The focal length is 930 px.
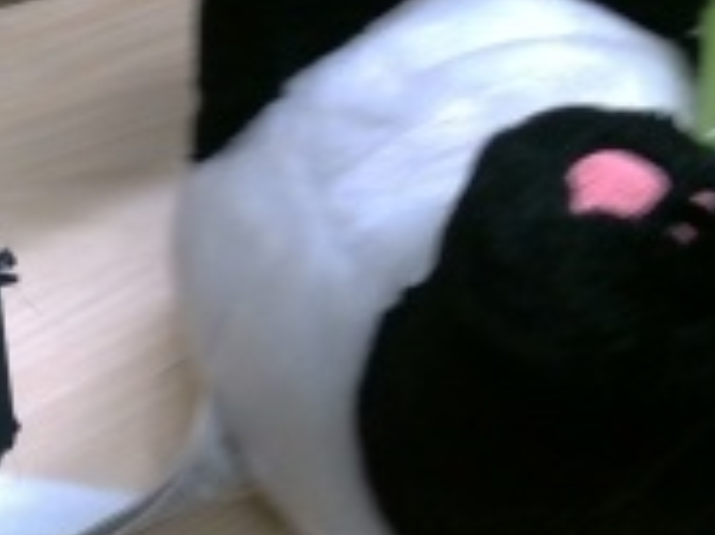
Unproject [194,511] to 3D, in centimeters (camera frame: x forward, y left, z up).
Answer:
(20.8, 3.7, -5.5)

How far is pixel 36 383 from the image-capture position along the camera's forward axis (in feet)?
0.709

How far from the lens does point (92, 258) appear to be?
0.241 meters

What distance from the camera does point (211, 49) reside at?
19.9 centimetres

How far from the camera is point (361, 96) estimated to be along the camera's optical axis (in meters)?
0.172

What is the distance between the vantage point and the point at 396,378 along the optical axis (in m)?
0.147

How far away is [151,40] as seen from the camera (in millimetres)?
296

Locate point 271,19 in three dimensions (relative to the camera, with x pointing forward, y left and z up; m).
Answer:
(0.188, 0.018, 0.051)

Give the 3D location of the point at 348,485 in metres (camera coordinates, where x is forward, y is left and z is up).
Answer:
(0.163, 0.002, -0.038)

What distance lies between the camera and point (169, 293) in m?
0.241

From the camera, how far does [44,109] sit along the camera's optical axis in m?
0.267

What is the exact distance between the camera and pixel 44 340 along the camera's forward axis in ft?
0.734
